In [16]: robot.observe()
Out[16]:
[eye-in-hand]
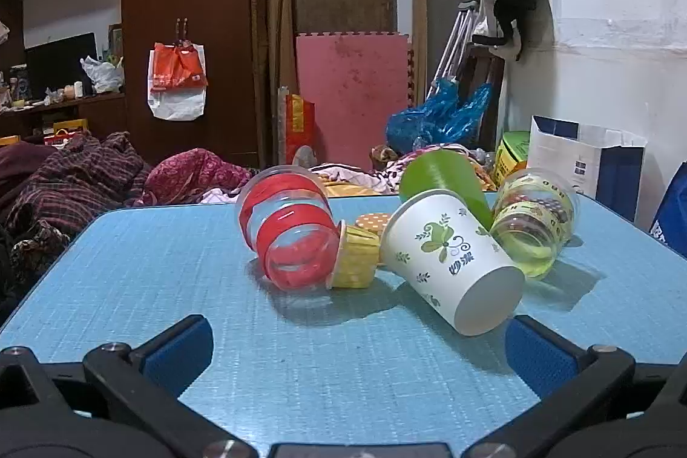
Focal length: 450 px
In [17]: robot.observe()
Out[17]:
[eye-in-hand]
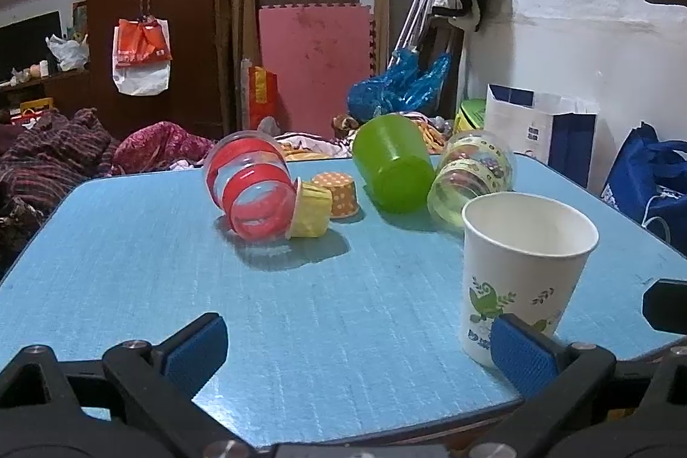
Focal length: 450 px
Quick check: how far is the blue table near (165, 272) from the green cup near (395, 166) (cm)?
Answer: 21 centimetres
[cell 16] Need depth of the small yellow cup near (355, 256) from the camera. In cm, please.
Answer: It's roughly 30 centimetres from the lens.
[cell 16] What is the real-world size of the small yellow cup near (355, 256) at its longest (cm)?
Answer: Roughly 4 centimetres at its longest.
